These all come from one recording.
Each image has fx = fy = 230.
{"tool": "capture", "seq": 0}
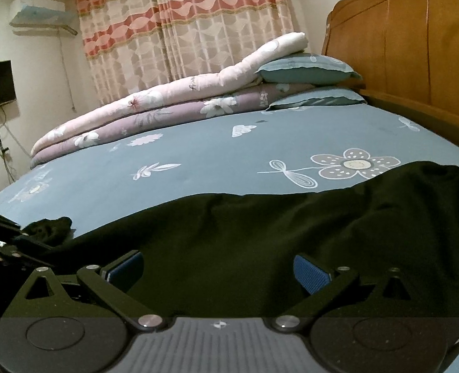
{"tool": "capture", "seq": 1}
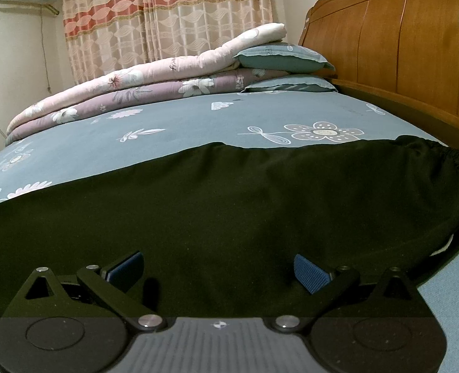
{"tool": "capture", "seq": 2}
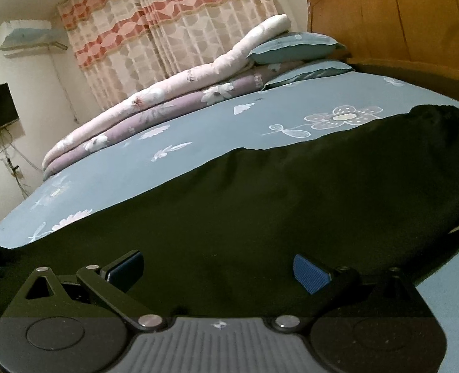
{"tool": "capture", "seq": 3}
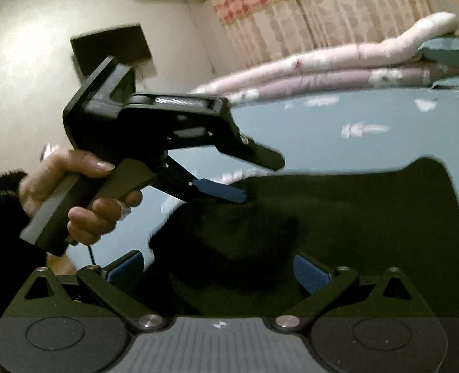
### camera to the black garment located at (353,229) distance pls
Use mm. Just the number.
190

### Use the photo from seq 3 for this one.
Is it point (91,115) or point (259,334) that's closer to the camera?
point (259,334)

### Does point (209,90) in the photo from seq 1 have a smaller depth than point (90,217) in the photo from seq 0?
No.

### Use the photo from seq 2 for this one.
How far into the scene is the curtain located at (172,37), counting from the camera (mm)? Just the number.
2086

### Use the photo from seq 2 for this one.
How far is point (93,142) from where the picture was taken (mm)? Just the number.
1181

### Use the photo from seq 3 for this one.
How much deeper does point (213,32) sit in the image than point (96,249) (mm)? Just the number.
2219

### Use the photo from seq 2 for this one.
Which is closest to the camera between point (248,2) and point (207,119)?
point (207,119)

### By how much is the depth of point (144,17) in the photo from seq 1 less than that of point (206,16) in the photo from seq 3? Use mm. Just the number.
593

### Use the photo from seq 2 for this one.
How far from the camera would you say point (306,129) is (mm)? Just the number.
389

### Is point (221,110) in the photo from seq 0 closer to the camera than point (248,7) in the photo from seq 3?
Yes.

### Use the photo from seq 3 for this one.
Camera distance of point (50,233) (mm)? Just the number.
140

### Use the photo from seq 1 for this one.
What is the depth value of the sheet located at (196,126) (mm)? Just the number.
503

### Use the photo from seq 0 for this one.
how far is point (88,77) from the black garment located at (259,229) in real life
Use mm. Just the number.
3064

